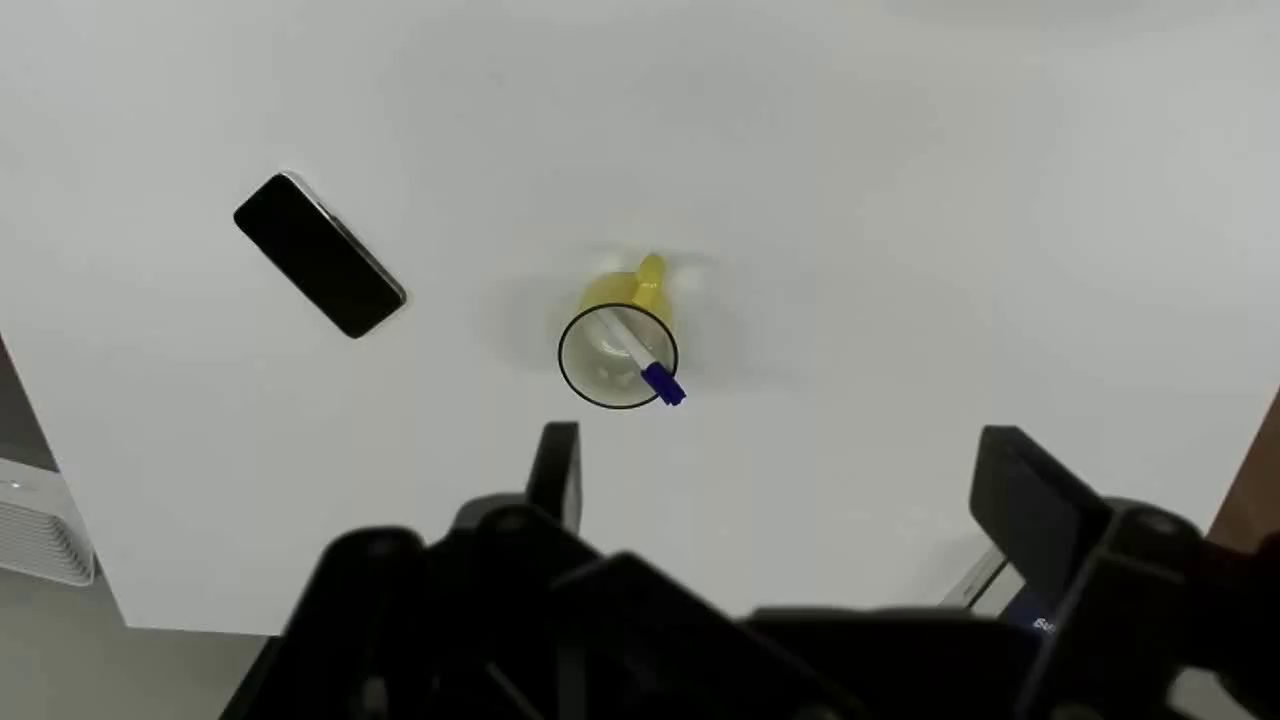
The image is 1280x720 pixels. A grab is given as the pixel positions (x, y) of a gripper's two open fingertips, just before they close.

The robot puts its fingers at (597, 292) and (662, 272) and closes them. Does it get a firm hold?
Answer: No

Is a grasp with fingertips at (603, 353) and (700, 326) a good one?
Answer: Yes

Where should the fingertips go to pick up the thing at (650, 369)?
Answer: [[600, 341], [686, 313]]

